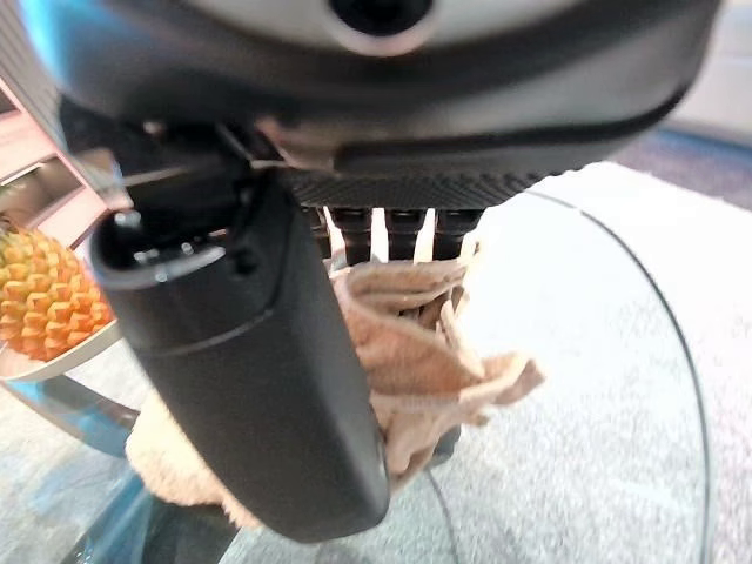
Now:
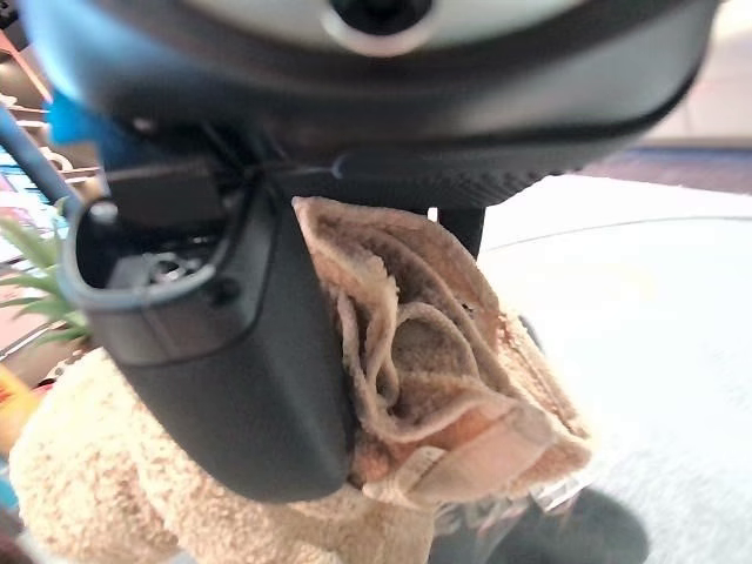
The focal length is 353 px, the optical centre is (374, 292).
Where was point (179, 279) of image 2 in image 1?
moved
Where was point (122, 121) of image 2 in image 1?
on the gripper
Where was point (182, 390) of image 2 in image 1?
on the gripper
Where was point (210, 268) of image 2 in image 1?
moved
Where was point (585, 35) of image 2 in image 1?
on the gripper
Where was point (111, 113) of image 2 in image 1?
on the gripper
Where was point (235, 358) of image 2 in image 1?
on the gripper
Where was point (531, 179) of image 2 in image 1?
on the gripper
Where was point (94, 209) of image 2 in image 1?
on the gripper
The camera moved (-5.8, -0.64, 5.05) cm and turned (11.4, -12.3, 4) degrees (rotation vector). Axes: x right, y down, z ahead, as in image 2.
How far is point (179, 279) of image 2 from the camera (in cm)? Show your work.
Match in image 1: it moved, so can't triangulate
Estimated depth ≈ 5.4 cm
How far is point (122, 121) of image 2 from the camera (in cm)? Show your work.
Match in image 1: it moves with the camera, so can't triangulate
Estimated depth ≈ 4.9 cm
